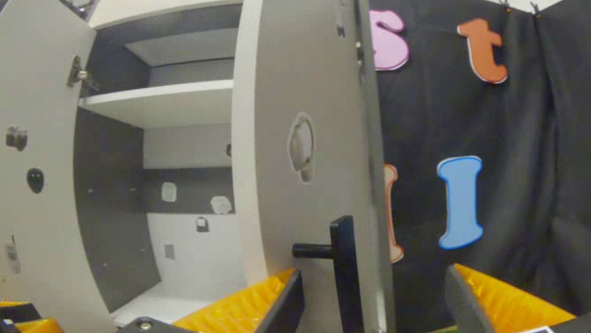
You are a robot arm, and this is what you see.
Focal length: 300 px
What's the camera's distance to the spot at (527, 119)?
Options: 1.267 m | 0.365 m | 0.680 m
0.680 m
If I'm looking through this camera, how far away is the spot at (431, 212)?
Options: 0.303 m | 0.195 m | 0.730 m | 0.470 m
0.730 m
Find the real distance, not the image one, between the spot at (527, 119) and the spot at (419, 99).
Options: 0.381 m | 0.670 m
0.381 m
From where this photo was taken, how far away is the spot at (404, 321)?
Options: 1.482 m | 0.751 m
0.751 m
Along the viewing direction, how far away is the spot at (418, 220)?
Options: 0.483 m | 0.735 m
0.735 m
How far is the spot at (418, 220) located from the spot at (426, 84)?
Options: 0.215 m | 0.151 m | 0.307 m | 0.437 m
0.437 m
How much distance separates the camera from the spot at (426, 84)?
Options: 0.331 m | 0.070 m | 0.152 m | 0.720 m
0.720 m
